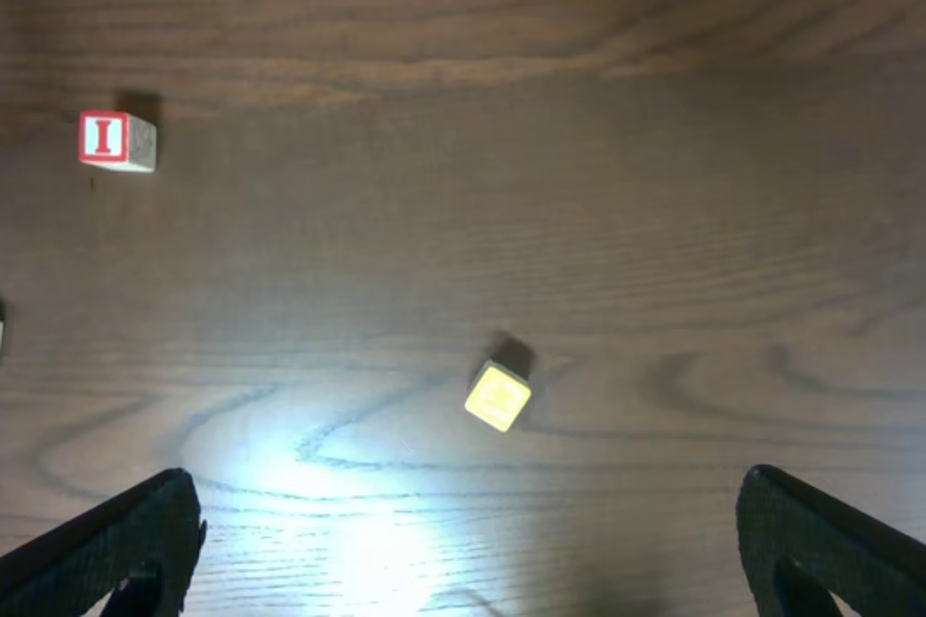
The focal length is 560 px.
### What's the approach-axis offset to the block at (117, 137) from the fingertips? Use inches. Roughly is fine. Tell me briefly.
Around 11 inches forward.

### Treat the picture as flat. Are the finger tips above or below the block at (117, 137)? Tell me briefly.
In the picture, the finger tips are below the block at (117, 137).

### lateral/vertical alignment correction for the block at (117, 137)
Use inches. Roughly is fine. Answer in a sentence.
It needs 8 inches to the left and 1 inch up.

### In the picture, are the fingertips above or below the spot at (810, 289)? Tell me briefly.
In the picture, the fingertips are below the spot at (810, 289).

